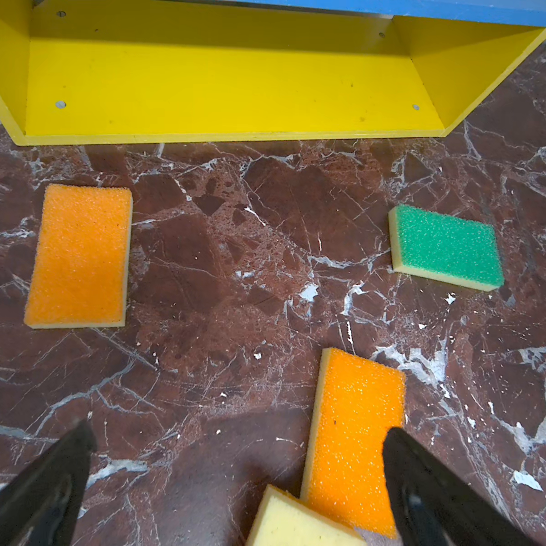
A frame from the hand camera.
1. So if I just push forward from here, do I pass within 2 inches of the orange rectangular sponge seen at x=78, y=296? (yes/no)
No
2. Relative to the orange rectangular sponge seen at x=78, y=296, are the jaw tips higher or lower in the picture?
In the picture, the jaw tips appear lower than the orange rectangular sponge seen at x=78, y=296.
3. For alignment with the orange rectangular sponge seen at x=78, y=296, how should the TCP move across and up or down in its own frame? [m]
Go 0.122 meters to the left and 0.036 meters down.
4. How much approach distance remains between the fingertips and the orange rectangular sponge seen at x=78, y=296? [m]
I'd say 0.143 meters.
